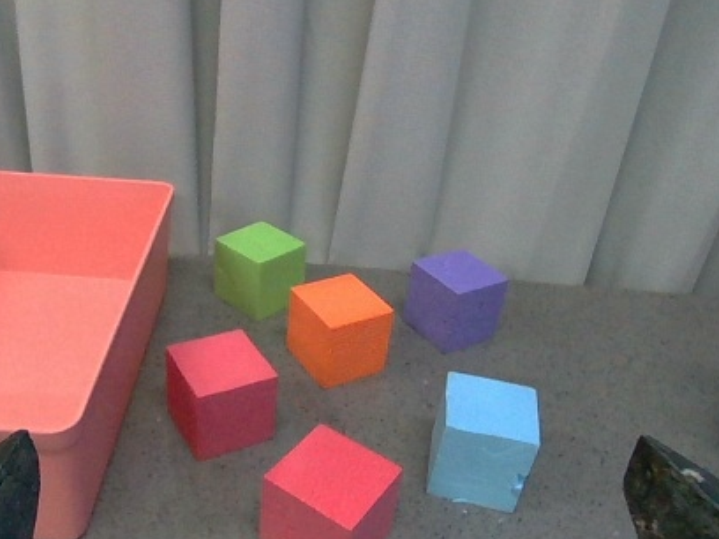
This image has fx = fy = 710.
The block at [330, 495] lies ahead of the gripper tips, along the gripper axis, by 0.215 m.
